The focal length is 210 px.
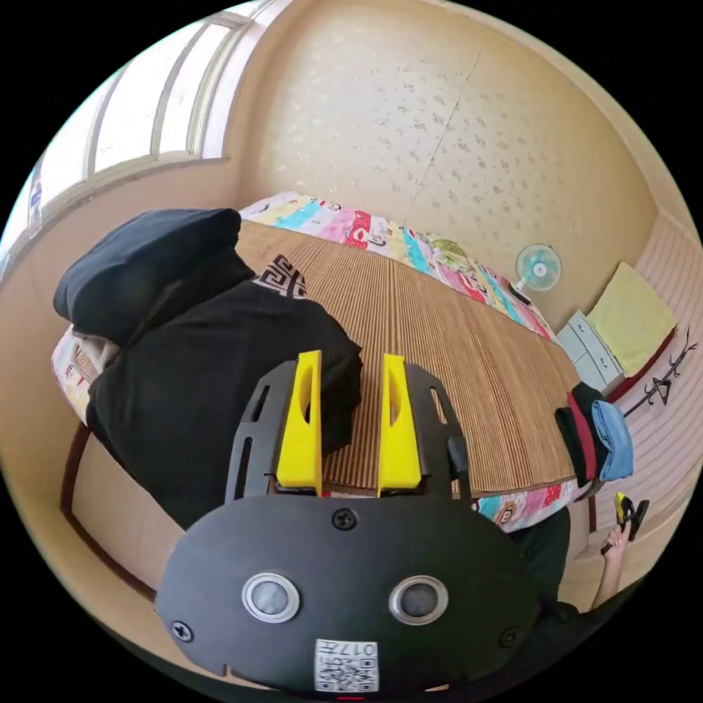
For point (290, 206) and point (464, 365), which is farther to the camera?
point (290, 206)

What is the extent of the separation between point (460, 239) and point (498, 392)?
1.621 metres

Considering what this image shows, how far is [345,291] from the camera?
67.9 cm

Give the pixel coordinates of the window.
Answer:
(139, 110)

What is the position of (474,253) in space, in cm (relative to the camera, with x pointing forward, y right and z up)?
(161.8, 111.8, 100.6)

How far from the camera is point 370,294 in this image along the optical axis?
2.305ft

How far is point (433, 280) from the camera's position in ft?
3.242

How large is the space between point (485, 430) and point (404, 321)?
41.3 centimetres

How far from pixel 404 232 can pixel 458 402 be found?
151.0 centimetres

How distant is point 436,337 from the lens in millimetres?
666

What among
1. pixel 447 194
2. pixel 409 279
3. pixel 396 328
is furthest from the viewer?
pixel 447 194

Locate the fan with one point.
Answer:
[538,267]

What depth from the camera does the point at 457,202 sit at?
1343mm

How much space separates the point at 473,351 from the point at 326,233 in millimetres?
938

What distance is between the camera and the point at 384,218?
157.2 cm

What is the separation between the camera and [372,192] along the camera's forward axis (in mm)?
1436

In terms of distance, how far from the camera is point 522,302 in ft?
4.759

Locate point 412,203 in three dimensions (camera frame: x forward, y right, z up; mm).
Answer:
(1443, 488, 1334)

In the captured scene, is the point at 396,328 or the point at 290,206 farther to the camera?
the point at 290,206
